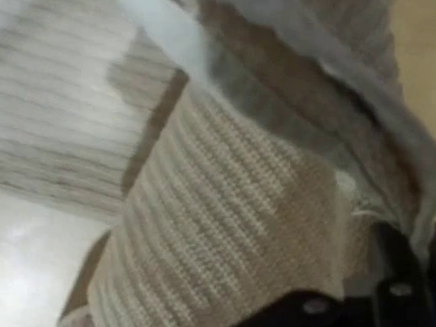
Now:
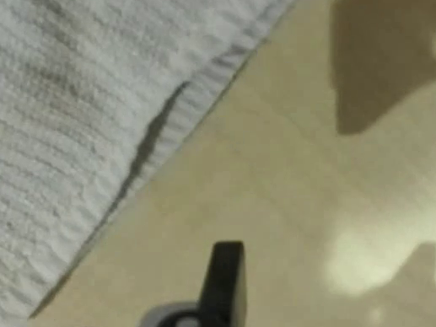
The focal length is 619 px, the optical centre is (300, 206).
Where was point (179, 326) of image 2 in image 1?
on the gripper
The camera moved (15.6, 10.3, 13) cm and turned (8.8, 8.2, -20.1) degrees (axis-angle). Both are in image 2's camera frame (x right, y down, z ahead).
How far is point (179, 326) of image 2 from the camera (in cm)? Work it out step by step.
Match in image 1: it moves with the camera, so can't triangulate
Depth by eye ~ 11.4 cm
